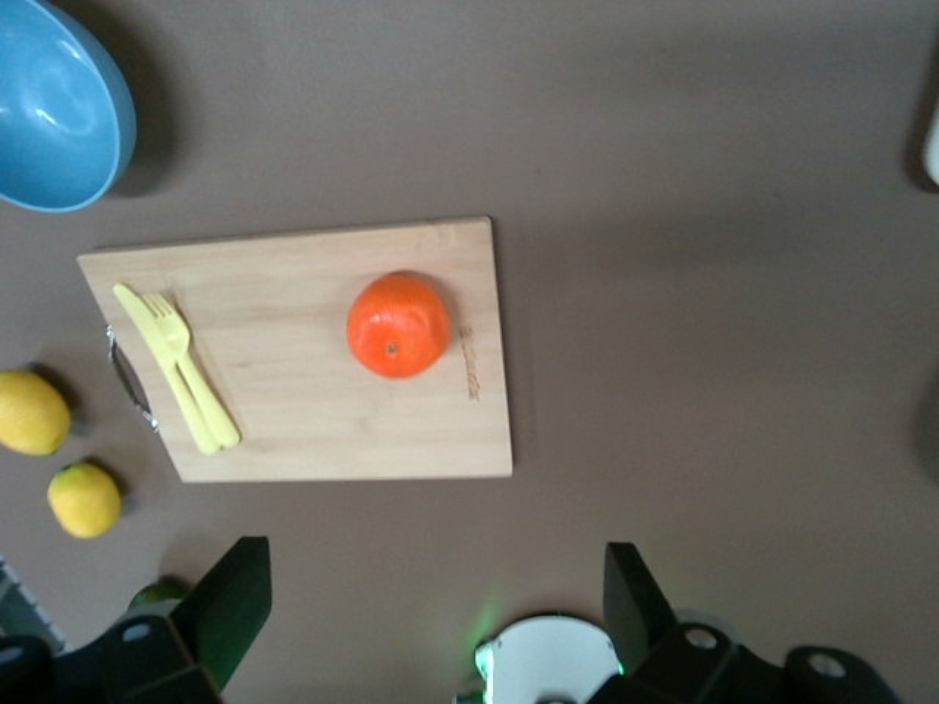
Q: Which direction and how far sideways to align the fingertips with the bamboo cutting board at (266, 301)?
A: 16cm to the left
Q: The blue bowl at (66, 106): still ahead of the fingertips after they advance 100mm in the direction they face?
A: yes
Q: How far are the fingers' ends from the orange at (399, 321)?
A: 25cm
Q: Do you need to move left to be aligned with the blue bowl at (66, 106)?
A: yes
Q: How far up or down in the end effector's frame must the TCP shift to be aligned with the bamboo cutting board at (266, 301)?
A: 8cm up
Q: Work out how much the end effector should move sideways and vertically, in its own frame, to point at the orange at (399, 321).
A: 4cm to the left / 7cm up
